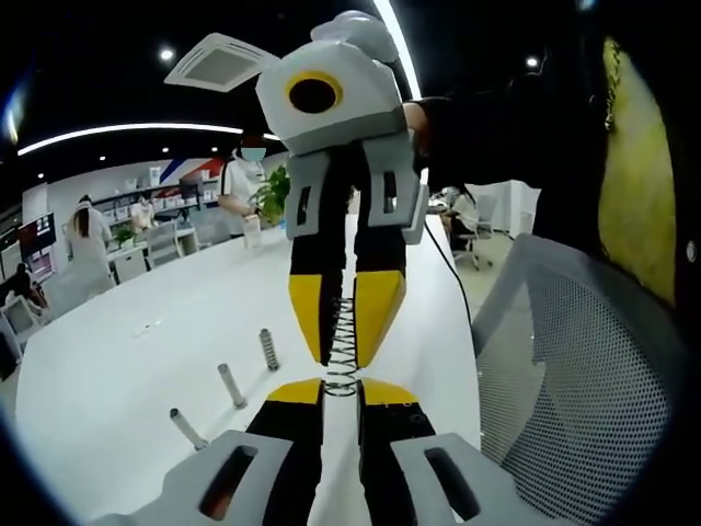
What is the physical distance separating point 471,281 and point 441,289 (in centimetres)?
224.8

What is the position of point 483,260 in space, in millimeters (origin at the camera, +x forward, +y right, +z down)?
(2919, 1990, -173)

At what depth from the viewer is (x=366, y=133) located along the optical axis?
0.387 ft

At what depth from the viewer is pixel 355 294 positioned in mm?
107

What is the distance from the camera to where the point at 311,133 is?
0.388 ft

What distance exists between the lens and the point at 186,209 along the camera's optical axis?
401.3cm

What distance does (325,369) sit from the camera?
268 millimetres

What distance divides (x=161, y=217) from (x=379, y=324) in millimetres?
5400

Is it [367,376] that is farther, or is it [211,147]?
[211,147]

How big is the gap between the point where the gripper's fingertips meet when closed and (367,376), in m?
0.15

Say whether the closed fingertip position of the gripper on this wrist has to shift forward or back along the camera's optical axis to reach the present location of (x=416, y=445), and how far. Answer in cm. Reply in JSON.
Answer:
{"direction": "back", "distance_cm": 6.2}

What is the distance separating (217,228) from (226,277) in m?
2.59

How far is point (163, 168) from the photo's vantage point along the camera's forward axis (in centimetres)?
375.4

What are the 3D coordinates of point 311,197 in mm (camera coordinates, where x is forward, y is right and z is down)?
(130, -20, -44)

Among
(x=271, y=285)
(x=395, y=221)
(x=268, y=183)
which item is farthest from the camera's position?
(x=268, y=183)

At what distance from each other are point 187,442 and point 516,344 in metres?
0.39

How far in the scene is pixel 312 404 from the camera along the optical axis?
79mm

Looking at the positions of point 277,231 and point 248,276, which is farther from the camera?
point 277,231

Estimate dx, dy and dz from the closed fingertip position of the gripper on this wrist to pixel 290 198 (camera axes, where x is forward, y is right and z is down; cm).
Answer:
(2.1, -3.7, -10.4)

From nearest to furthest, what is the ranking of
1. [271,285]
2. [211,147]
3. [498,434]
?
[498,434], [271,285], [211,147]

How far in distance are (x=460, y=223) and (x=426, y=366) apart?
2885mm

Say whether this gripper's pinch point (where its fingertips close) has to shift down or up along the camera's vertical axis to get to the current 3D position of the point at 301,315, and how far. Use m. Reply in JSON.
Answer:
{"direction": "up", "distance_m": 0.037}

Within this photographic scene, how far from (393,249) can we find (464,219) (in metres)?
2.89

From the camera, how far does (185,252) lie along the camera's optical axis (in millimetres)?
2632

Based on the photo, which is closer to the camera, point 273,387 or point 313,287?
point 313,287

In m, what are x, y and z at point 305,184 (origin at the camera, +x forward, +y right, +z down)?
(0.134, -0.025, -0.054)

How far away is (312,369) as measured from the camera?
0.27 m
